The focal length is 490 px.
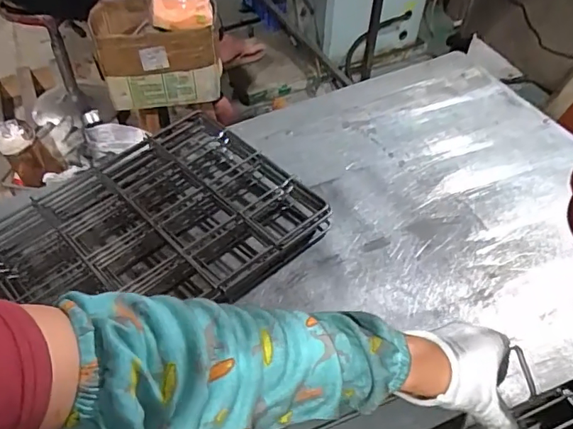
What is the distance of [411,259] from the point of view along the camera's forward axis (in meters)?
0.562

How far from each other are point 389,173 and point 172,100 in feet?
2.513

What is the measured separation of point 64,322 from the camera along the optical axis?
283 mm

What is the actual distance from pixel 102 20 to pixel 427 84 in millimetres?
820

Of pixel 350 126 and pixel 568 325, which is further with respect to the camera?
pixel 350 126

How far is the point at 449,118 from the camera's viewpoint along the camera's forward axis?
73.3cm

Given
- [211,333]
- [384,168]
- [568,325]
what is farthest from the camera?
[384,168]

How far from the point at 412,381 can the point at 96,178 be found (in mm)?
412

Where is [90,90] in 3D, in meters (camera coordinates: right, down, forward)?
(-0.861, -0.537, 2.158)

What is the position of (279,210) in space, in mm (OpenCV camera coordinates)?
(-10, -3, 586)

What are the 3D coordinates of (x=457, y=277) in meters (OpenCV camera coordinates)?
(0.181, 0.070, 0.549)

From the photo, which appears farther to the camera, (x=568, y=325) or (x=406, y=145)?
(x=406, y=145)

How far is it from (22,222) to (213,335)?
31.8cm

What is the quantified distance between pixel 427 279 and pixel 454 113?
0.973 ft

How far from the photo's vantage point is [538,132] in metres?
0.715

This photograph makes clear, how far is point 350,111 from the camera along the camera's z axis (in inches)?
28.89

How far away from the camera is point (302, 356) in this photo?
1.082ft

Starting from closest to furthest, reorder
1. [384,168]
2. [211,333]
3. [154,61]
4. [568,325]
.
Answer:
[211,333] → [568,325] → [384,168] → [154,61]

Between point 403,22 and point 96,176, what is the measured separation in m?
2.164

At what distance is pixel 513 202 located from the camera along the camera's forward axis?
2.060 ft

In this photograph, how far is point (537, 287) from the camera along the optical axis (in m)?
0.544

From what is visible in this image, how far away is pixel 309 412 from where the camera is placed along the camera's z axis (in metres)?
0.364

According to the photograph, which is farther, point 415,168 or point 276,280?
point 415,168
